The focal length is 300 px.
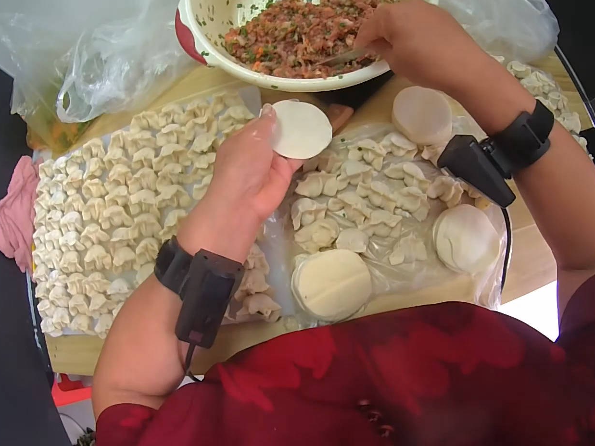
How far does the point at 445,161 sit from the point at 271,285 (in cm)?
22.0

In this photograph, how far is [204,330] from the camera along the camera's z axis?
0.666ft

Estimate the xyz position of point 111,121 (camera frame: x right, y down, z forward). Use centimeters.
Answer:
(-32.4, -17.4, 41.8)

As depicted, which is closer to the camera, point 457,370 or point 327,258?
point 457,370

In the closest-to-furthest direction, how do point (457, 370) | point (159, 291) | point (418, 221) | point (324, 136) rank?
point (457, 370), point (159, 291), point (324, 136), point (418, 221)

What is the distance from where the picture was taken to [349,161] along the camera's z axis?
0.34m

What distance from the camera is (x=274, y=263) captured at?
0.33m

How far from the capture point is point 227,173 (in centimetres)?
23.9

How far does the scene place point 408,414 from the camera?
0.530 ft

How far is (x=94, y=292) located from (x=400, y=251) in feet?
1.35

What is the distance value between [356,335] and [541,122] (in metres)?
0.23

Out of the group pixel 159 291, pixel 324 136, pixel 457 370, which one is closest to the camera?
pixel 457 370

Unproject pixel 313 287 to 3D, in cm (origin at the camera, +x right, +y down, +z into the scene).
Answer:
(1.6, 6.7, 30.2)

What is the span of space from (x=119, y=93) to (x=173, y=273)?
341mm

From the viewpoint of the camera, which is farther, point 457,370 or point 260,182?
point 260,182

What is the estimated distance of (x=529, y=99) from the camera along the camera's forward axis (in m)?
0.16

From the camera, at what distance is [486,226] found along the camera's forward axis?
0.30 metres

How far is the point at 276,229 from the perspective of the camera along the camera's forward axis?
32.7 cm

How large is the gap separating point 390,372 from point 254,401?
105 mm

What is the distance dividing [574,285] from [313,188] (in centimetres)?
29.6

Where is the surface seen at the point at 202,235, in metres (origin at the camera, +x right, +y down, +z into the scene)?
(-0.078, 0.010, 0.233)

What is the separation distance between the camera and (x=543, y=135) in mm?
158
